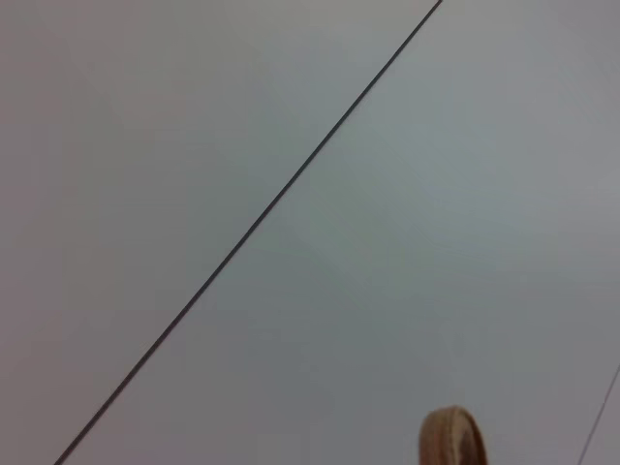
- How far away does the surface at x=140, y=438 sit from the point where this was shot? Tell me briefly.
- That's 33.4cm.
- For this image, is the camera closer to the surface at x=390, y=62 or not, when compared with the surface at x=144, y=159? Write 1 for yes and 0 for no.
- 0
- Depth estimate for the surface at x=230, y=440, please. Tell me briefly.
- Close to 36.3cm.
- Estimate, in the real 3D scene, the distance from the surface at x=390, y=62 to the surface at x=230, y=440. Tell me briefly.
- 30.7cm or so.
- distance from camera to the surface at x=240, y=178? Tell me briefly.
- The surface at x=240, y=178 sits about 38.5cm away.
